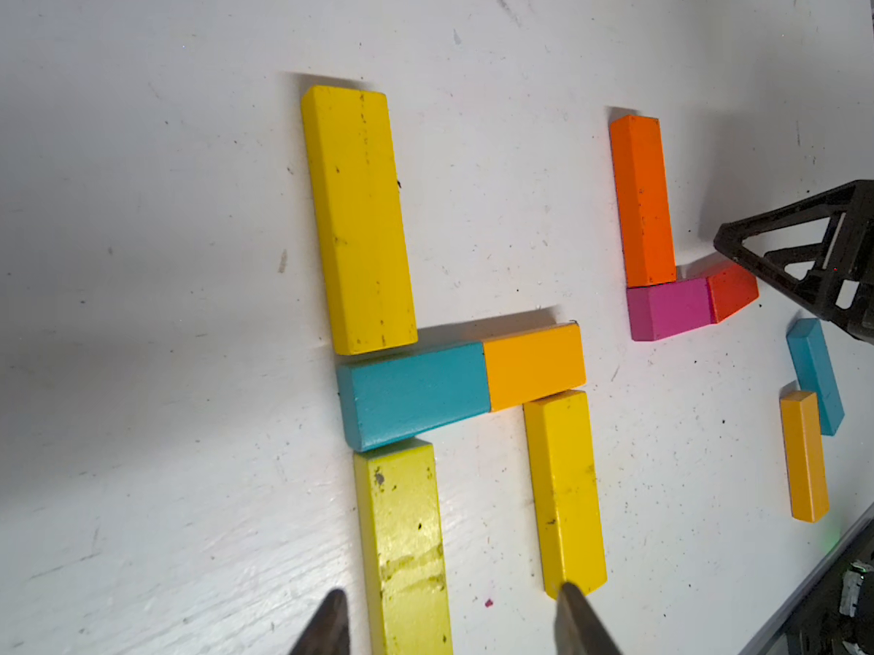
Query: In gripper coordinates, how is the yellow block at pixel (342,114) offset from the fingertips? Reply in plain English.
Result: The fingertips will meet the yellow block at pixel (342,114) after a gripper-frame move of 38 mm left, 73 mm up and 128 mm forward.
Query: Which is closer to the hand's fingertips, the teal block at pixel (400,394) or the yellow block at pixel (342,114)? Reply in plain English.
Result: Of the teal block at pixel (400,394) and the yellow block at pixel (342,114), the one the claw is nearest to is the teal block.
